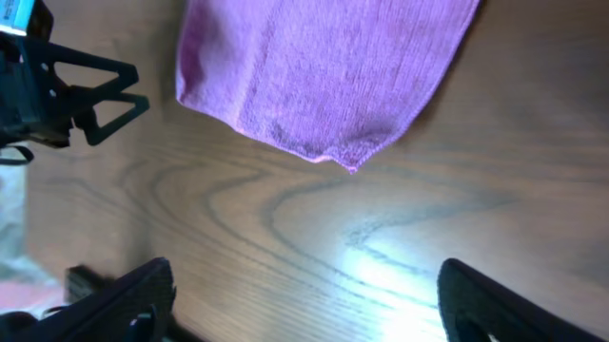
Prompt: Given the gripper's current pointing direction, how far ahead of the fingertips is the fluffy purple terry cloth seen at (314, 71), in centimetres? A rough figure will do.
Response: 19

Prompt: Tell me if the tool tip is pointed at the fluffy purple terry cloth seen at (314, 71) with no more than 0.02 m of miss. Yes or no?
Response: no

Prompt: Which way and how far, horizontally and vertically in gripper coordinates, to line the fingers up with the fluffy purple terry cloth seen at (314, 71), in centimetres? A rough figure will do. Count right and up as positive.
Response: [1, 4]

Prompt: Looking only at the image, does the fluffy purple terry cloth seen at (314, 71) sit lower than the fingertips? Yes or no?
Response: no

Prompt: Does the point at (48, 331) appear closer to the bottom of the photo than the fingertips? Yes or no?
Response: yes

